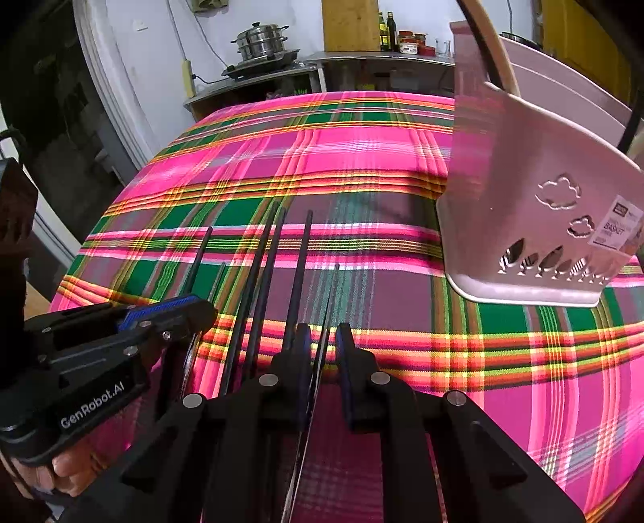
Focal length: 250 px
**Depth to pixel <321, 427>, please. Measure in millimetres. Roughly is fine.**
101 mm

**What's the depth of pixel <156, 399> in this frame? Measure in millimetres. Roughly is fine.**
117 mm

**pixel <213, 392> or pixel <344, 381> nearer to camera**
Pixel <344, 381>

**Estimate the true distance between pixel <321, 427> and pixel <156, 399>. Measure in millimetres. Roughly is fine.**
108 mm

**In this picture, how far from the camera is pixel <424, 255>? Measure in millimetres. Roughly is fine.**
148 mm

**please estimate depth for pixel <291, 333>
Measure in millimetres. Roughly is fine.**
133 mm

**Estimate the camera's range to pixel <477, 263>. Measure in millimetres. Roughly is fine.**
113 mm

